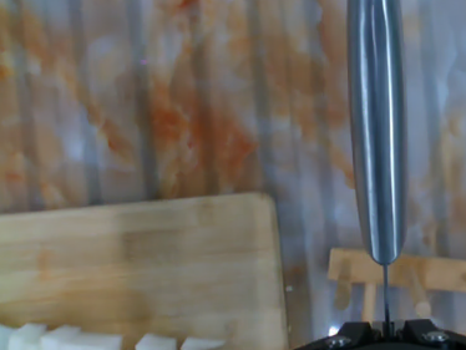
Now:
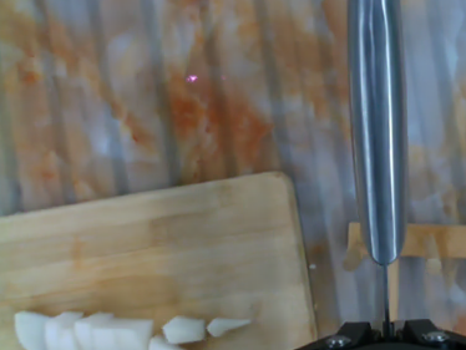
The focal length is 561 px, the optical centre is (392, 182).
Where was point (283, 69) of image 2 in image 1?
[273, 88]
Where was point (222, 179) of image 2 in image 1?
[203, 196]
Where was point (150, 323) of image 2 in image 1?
[119, 339]
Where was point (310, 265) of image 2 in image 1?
[287, 288]
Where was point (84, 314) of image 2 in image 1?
[48, 326]
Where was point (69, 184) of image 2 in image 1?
[36, 188]
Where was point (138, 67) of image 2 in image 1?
[120, 73]
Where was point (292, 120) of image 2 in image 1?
[278, 140]
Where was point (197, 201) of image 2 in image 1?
[175, 217]
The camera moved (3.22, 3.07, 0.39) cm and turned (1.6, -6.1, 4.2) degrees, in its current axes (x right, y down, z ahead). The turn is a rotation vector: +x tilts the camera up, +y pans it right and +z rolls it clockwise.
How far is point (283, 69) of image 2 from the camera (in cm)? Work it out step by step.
Match in image 1: (273, 88)
Lens distortion: small
Corrected for the turn = (273, 88) rotated by (-1.6, 6.1, -4.2) degrees = (329, 112)
Disparity in x = 329 - 283 = 46 px
Pixels from centre = 329 - 392 = -63 px
Depth = (focal length * move right - pixels from centre * move ahead) / disparity = (561 * 3.22 - (-63) * 0.39) / 46 = (1806.42 - (-24.57)) / 46 = 1830.99 / 46 = 39.8 cm
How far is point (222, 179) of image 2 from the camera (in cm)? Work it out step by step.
Match in image 1: (203, 196)
Lens distortion: small
Corrected for the turn = (203, 196) rotated by (-1.6, 6.1, -4.2) degrees = (269, 222)
Disparity in x = 269 - 222 = 47 px
Pixels from centre = 269 - 392 = -123 px
Depth = (focal length * move right - pixels from centre * move ahead) / disparity = (561 * 3.22 - (-123) * 0.39) / 47 = (1806.42 - (-47.97)) / 47 = 1854.39 / 47 = 39.5 cm
